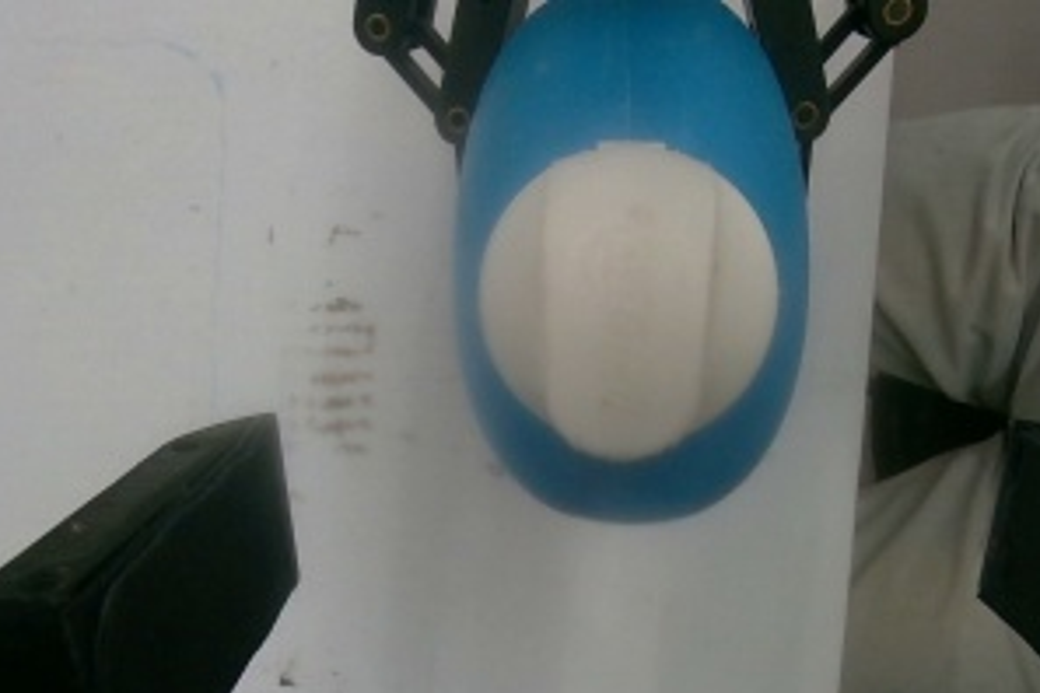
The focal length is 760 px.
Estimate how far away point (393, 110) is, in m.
0.346
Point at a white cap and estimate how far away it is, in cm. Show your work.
Position in the image: (628, 267)
Edges: (524, 189), (734, 400)
Size in the image = √((734 - 524)² + (400 - 189)²) = 298 px
Actual size ≈ 3.1 cm
Depth = focal length × actual size / size in the image = 760 × 3.1 / 298 = 7.9 cm
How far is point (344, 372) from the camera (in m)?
0.353
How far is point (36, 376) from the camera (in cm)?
36.4
